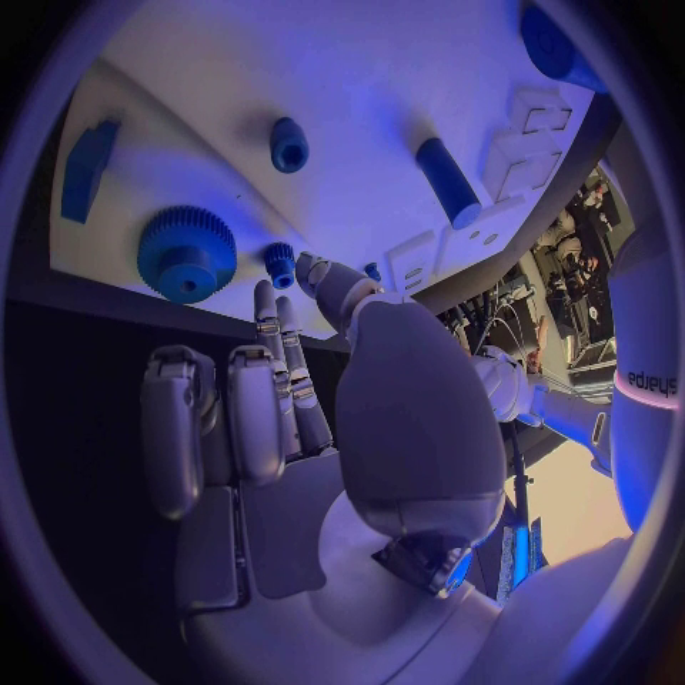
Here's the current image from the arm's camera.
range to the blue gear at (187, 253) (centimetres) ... 8
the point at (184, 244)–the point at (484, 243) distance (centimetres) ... 32
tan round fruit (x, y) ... Not visible.
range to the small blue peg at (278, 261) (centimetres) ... 12
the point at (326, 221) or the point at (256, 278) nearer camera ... point at (326, 221)
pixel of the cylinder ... (450, 181)
